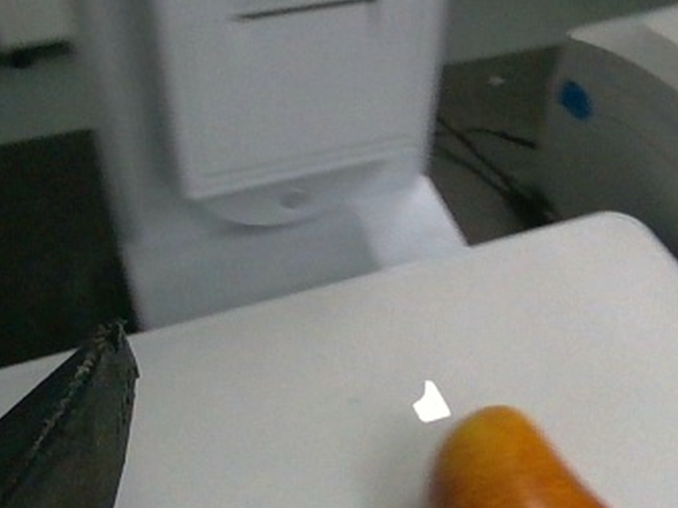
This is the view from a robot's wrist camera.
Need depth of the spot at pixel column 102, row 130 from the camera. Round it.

Roughly 0.37 metres.

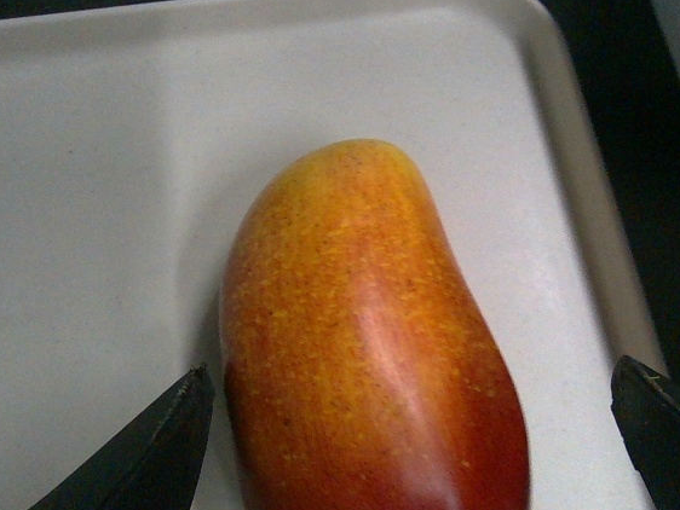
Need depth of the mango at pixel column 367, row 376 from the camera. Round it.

Roughly 0.08 metres.

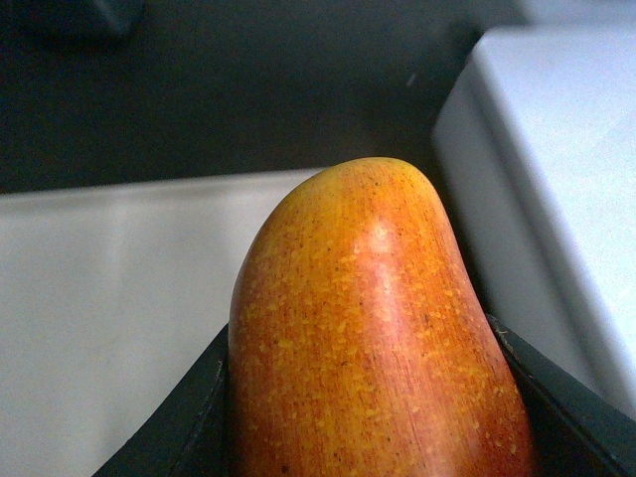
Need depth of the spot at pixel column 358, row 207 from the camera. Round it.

Roughly 0.08 metres.

